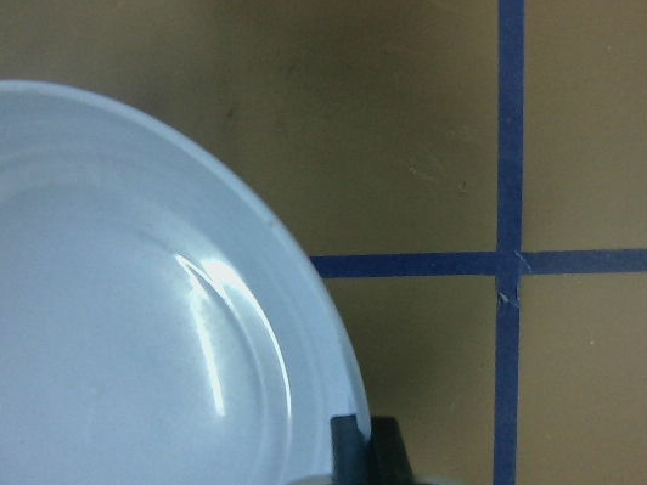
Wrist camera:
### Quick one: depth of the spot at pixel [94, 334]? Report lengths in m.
~0.190 meters

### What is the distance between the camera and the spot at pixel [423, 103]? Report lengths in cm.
~22.8 centimeters

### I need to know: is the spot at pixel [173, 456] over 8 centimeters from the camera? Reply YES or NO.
YES

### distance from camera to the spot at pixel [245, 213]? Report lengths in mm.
~173 millimeters

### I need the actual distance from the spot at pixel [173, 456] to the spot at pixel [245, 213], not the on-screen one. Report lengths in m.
~0.090 meters

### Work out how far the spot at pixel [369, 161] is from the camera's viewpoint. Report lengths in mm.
~234 millimeters

